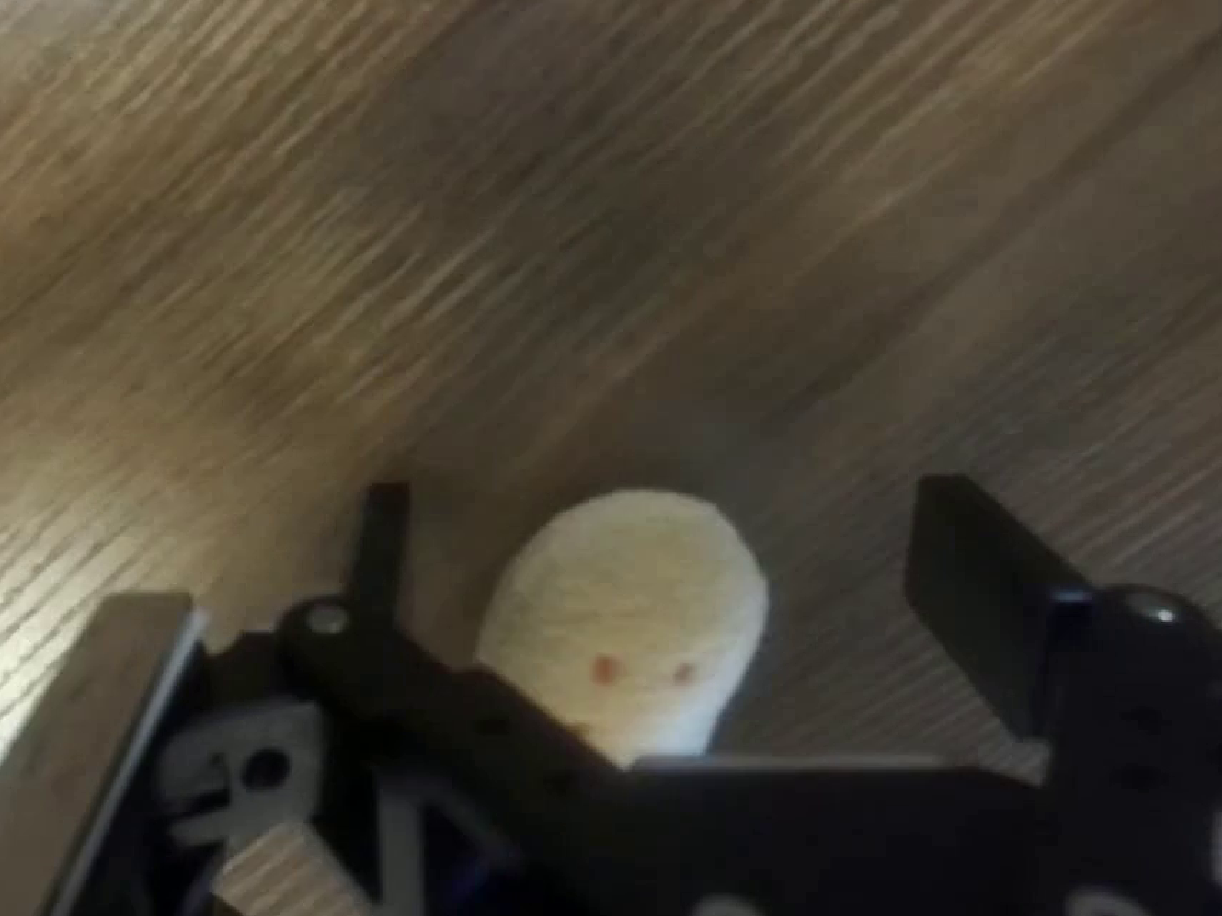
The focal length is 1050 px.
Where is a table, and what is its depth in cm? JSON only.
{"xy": [1085, 253], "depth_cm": 15.4}
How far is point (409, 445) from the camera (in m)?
0.16
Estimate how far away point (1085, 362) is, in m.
0.16
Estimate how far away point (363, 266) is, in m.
0.15
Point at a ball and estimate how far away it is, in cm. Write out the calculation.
Location: (633, 612)
Opposite edges: (530, 540), (739, 686)
Span in the image = sqrt((739 - 530)^2 + (686 - 540)^2) = 255 px
Real span: about 3.9 cm
Depth = focal length * real span / span in the image = 1050 * 3.9 / 255 = 16.1 cm
